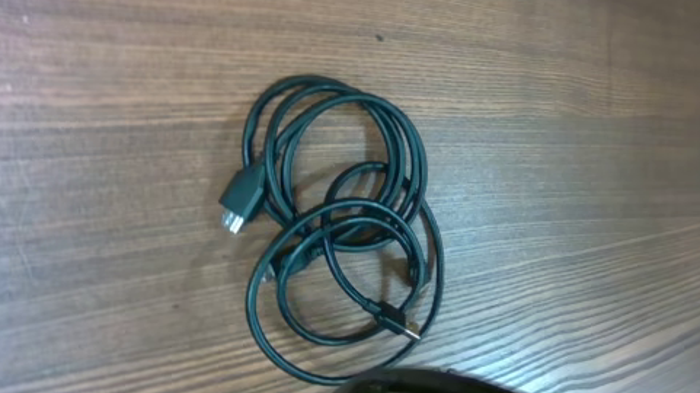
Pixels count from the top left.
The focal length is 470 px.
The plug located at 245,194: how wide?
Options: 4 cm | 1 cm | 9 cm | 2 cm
2 cm
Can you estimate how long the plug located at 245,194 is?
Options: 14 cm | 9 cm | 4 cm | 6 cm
4 cm
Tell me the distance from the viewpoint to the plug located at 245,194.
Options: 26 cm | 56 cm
26 cm
